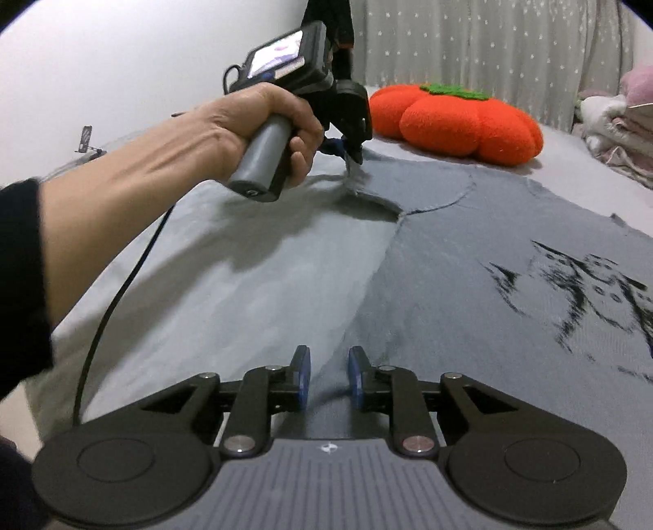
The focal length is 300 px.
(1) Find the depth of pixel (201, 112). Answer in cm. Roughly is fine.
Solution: 19 cm
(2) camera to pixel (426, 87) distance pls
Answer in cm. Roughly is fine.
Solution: 50 cm
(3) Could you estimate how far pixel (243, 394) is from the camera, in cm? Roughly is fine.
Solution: 8 cm
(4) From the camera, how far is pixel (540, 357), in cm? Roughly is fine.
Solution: 15 cm
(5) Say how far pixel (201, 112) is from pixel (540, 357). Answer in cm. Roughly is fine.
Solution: 30 cm
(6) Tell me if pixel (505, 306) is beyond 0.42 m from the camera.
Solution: no
